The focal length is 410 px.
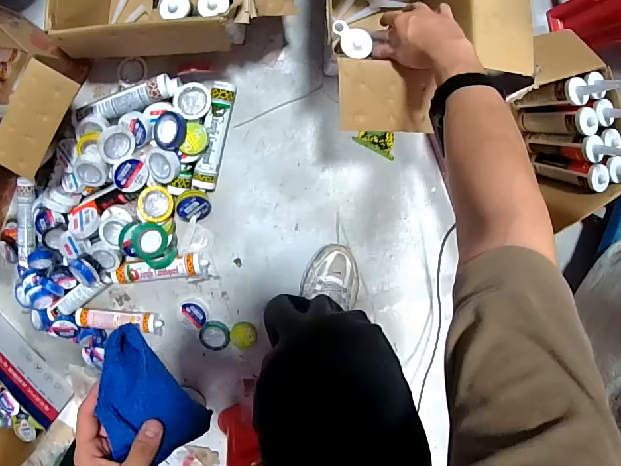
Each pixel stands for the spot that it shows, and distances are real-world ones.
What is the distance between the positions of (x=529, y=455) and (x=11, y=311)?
44.92 inches

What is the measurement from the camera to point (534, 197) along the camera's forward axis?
0.286m

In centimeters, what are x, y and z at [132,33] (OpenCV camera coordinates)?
(-26.2, -30.4, 52.1)

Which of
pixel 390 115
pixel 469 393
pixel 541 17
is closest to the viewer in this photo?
pixel 469 393

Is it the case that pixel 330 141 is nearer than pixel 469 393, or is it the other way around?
pixel 469 393

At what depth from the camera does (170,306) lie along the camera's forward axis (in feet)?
2.789

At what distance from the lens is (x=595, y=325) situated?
66.7cm

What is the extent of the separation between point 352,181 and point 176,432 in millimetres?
601

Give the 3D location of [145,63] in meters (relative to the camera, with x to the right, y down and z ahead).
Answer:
(-0.324, -0.344, 0.723)

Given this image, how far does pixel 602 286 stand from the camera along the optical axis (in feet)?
2.257

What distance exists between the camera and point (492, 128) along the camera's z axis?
1.071ft

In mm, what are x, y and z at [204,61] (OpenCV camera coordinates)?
(-191, -319, 690)

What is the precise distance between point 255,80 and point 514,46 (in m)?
0.478

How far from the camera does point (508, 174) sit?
291mm

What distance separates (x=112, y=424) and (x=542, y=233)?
0.378 meters

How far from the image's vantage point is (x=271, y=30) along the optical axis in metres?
0.715

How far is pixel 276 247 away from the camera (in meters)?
0.822

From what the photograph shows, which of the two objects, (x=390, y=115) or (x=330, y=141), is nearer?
(x=390, y=115)

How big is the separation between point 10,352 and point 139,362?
2.702 feet

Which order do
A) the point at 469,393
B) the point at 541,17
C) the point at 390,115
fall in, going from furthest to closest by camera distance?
1. the point at 541,17
2. the point at 390,115
3. the point at 469,393

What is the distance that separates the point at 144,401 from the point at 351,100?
448 mm

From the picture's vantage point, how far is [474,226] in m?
0.320
